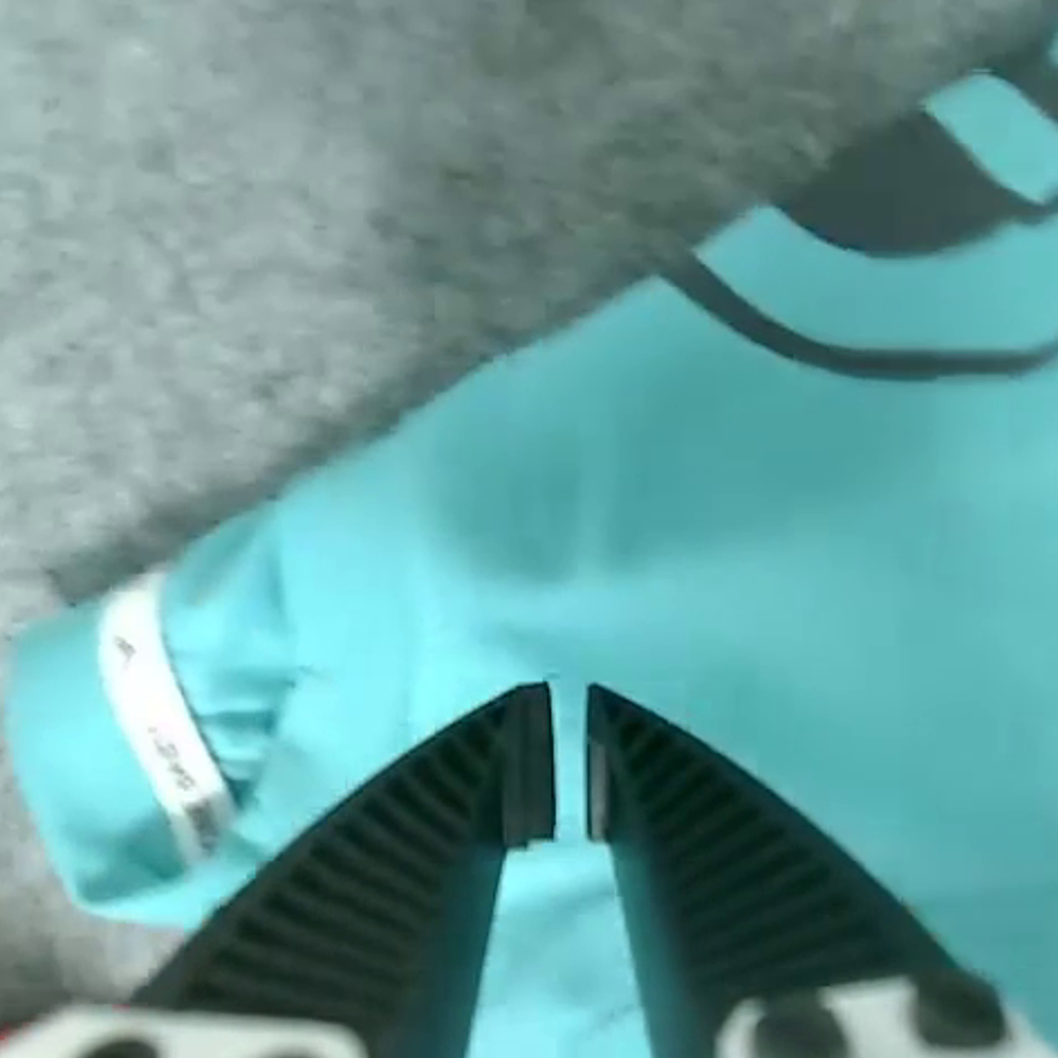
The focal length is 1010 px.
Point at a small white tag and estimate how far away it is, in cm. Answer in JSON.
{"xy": [153, 716], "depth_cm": 15.4}
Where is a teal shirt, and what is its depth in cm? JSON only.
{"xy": [944, 521], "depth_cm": 14.8}
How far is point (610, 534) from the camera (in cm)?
14.9
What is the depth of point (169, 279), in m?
0.15
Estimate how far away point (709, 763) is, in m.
0.11
